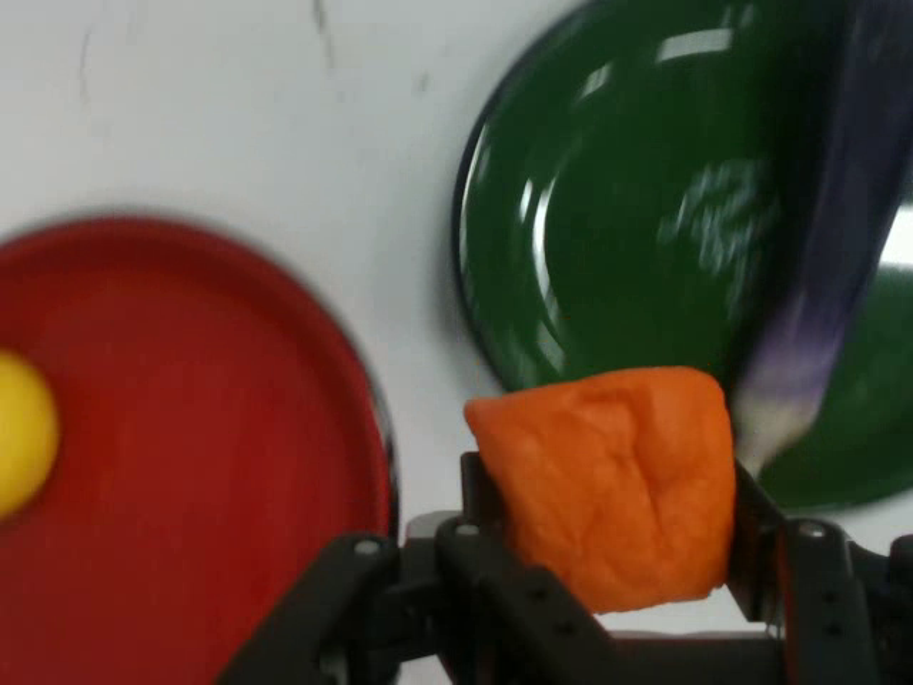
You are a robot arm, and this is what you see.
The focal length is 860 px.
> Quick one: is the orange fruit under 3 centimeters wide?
No
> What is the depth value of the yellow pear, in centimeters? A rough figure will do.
The yellow pear sits about 34 centimeters away.
